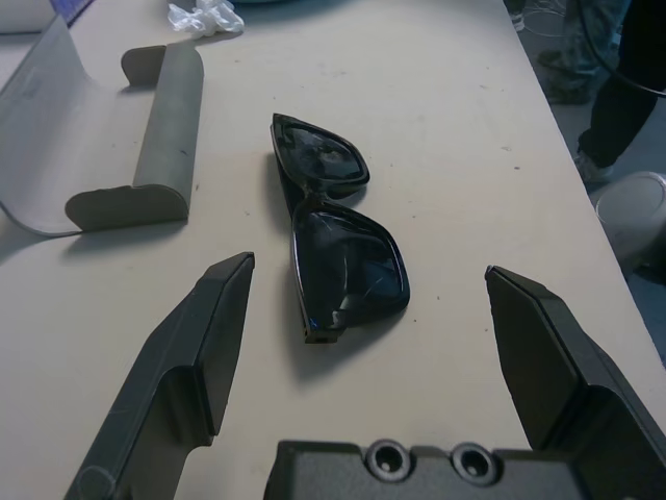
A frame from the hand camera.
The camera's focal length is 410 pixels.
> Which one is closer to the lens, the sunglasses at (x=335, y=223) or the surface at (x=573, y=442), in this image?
the surface at (x=573, y=442)
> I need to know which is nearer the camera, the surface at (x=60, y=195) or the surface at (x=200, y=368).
the surface at (x=200, y=368)
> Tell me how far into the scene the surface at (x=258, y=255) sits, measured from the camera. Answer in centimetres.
about 22.8 cm
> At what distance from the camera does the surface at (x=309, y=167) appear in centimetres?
about 24.3 cm
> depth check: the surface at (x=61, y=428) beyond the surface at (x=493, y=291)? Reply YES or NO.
YES
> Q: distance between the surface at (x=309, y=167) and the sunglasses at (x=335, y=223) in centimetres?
about 4.7 cm
